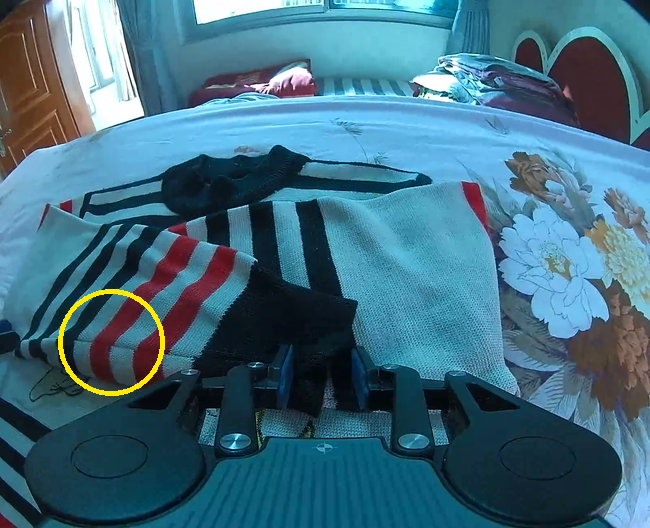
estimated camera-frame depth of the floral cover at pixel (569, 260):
21.0 centimetres
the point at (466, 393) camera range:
7.3 centimetres
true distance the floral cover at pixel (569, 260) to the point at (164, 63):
214.3 centimetres
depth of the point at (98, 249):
22.2 centimetres
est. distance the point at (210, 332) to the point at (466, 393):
14.3 centimetres
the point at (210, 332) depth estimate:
16.9 centimetres
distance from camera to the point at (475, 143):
33.5 centimetres
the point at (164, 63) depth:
133.4 centimetres
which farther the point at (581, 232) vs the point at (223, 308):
the point at (581, 232)
